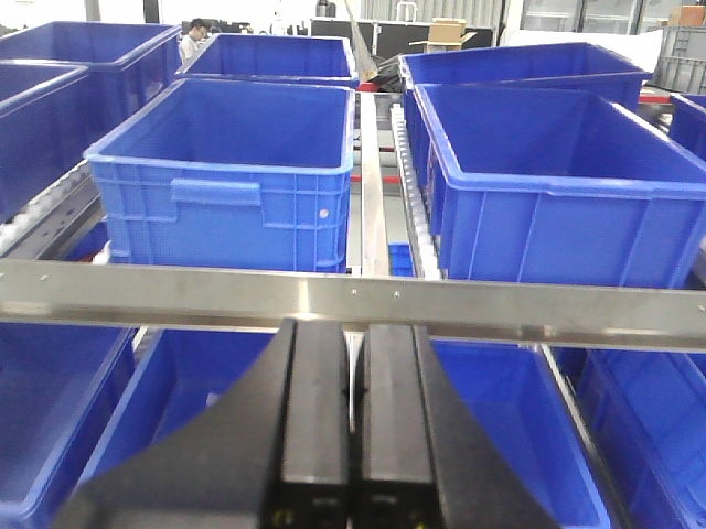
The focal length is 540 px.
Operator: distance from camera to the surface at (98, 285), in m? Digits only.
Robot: 0.719
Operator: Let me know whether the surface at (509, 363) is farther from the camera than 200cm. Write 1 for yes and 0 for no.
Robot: 0
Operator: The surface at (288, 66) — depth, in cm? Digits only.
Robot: 147.6
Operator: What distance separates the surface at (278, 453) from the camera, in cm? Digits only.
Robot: 7.4
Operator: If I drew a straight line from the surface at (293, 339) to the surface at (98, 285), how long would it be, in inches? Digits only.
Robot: 27.0
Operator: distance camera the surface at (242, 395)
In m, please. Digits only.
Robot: 0.088
